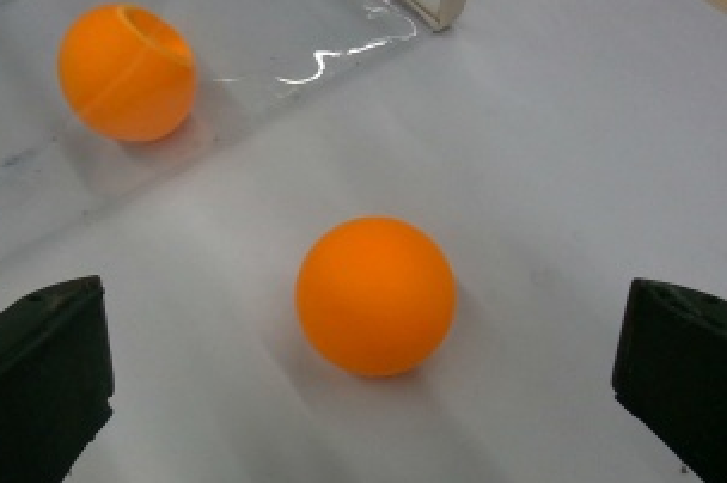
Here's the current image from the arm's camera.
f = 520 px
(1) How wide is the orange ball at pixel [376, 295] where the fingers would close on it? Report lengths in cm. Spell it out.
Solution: four centimetres
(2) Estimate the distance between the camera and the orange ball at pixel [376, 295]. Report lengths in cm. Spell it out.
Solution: twelve centimetres
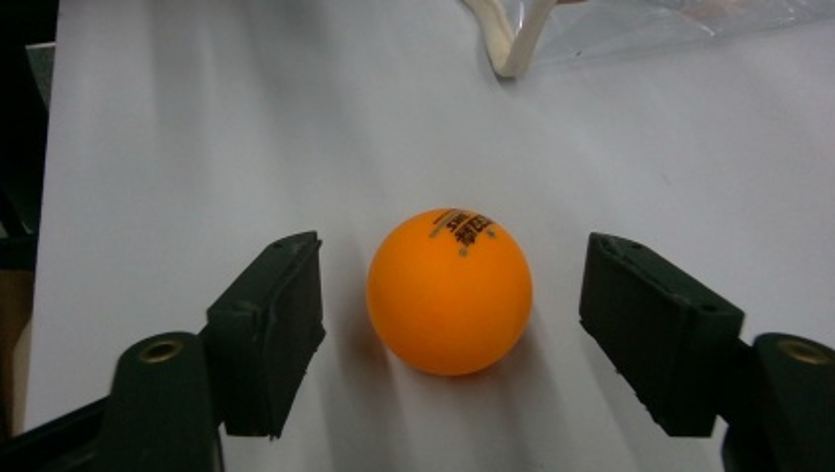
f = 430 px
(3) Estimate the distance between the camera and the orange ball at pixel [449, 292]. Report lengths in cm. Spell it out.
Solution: nine centimetres
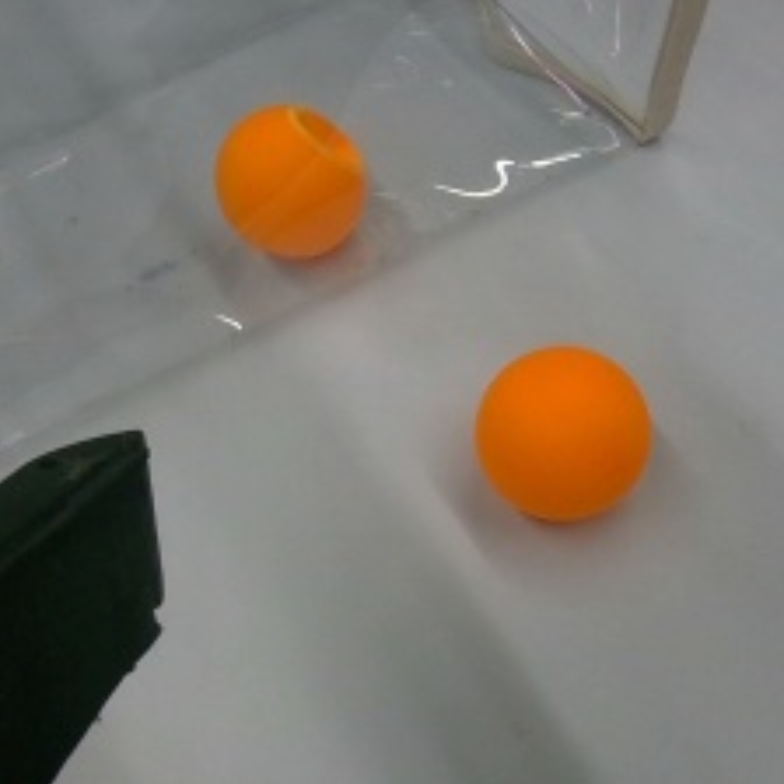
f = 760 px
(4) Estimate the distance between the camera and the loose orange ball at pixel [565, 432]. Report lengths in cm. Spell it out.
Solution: sixteen centimetres
